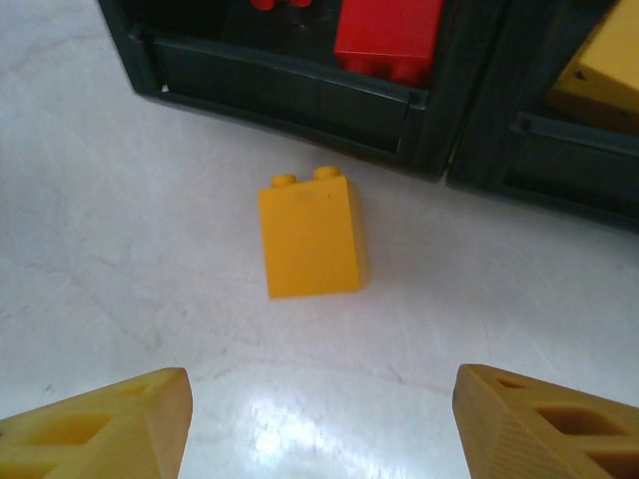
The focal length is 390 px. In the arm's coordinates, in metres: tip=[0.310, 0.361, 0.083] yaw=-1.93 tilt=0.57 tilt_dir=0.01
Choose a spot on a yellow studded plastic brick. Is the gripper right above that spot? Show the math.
Yellow studded plastic brick: at (314, 241)
Going straight down, the gripper lands at: (358, 339)
Gap right in the image ~ -0.010 m
Gap up in the image ~ 0.037 m
Image right, in the arm's axes = (cos(yaw), sin(yaw)) = (cos(-1.93), sin(-1.93)) = (-0.352, -0.936)
Image up, in the arm's axes = (-sin(yaw), cos(yaw)) = (0.936, -0.352)
Move = gap right * image right + gap up * image up = -0.010 * (-0.352, -0.936) + 0.037 * (0.936, -0.352) = (0.038, -0.004) m
Target = tip + move = (0.310, 0.361) + (0.038, -0.004) = (0.348, 0.357) m
Distance to move = sqrt(0.038**2 + (-0.004)**2) = 0.038 m
Lined up (within 0.02 m)? 0.038 >= 0.02, so no
